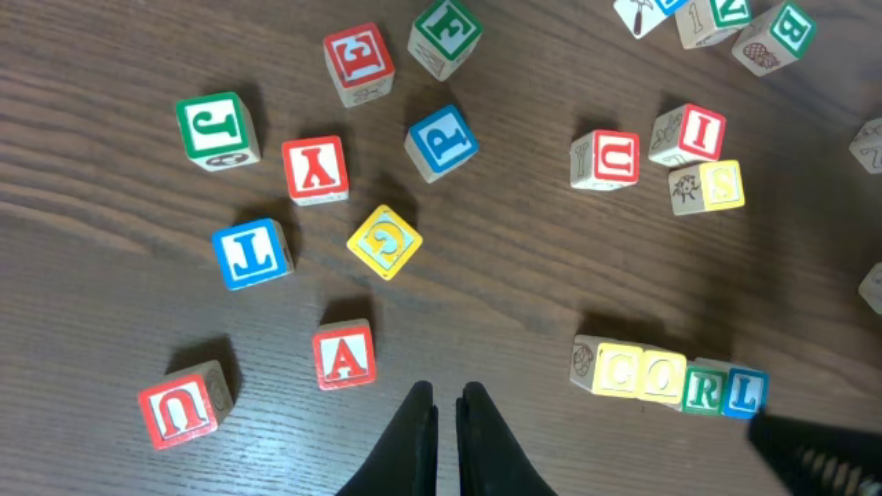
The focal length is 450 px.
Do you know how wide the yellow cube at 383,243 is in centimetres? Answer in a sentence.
It's about 3cm across.
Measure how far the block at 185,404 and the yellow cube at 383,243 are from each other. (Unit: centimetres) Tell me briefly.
Around 12cm.
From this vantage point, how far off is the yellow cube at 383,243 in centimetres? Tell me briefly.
About 24cm from the camera.
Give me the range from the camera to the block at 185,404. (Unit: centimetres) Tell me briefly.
Around 22cm.
